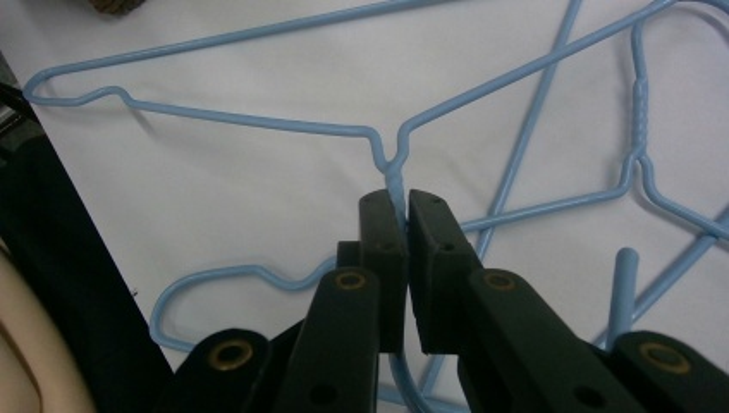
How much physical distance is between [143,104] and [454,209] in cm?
17.5

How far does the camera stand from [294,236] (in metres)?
0.177

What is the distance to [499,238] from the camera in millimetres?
165

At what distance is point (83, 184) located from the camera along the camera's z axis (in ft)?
0.652

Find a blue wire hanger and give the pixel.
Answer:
(260,121)

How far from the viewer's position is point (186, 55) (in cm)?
20.7

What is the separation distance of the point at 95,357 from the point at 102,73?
170 millimetres

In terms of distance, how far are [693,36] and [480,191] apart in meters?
0.124

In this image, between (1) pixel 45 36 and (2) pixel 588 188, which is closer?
(2) pixel 588 188

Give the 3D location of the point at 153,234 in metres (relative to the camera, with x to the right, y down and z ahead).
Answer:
(-0.106, 0.014, 0.187)

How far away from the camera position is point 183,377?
5.0 centimetres

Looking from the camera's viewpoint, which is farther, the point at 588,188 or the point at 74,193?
the point at 74,193

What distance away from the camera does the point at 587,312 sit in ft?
0.506

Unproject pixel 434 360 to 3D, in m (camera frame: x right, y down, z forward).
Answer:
(0.030, 0.065, 0.157)

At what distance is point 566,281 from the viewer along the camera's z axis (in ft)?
0.518

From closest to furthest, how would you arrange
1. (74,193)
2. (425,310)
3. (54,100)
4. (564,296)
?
(425,310), (564,296), (54,100), (74,193)

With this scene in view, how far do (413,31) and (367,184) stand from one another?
85mm

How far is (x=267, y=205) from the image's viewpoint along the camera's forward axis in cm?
18.3
